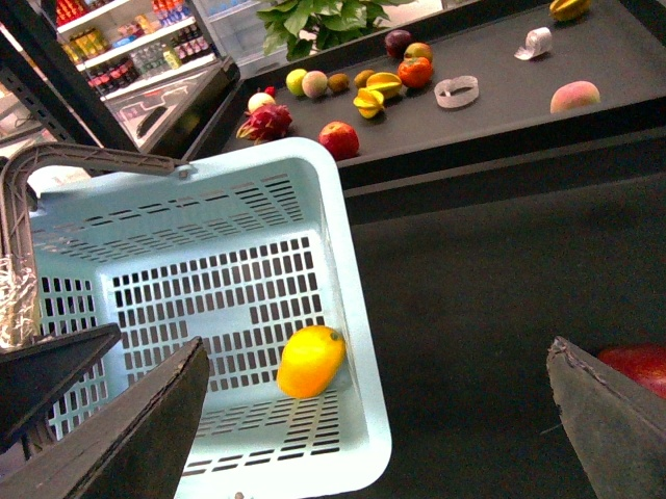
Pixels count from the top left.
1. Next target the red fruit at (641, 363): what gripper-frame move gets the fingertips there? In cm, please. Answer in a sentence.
Your fingertips get to the red fruit at (641, 363) if you move the hand 30.1 cm to the right, 23.1 cm down and 22.7 cm forward.
